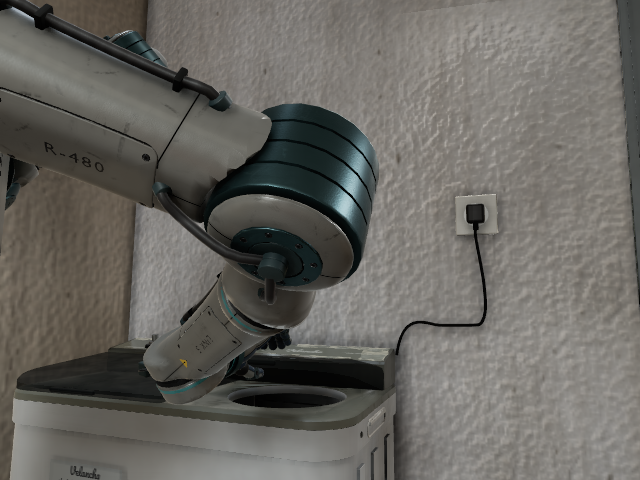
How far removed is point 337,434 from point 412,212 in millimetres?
534

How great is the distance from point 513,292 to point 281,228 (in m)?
0.84

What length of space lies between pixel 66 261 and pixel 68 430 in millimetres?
456

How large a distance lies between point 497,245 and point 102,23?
116.1cm

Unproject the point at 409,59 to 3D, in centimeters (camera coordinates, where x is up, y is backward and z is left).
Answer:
(41.9, -112.0, -20.8)

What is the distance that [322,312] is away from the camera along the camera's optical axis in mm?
1125

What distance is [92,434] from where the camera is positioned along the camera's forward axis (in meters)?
0.84

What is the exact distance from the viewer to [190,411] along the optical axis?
2.529ft

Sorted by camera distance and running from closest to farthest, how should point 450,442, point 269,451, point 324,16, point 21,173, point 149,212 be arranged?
point 21,173
point 269,451
point 450,442
point 324,16
point 149,212

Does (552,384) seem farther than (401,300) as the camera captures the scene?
No

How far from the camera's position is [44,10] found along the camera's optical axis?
0.802 ft

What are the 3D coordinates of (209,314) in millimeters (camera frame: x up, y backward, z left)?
(-63, -408, 93)

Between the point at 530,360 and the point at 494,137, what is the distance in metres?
0.46

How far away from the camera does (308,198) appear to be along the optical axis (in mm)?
240

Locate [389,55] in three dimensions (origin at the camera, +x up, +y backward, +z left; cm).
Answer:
(43.6, -114.0, -16.4)

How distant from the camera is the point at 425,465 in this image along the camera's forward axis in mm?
997

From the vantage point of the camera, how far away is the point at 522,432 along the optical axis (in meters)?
0.94

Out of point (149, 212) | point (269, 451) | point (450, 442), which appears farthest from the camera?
point (149, 212)

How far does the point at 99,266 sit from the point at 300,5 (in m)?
0.86

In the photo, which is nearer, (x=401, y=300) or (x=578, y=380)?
(x=578, y=380)

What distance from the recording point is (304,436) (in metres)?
0.70

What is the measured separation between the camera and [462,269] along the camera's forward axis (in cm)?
101.7

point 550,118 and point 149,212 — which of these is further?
point 149,212
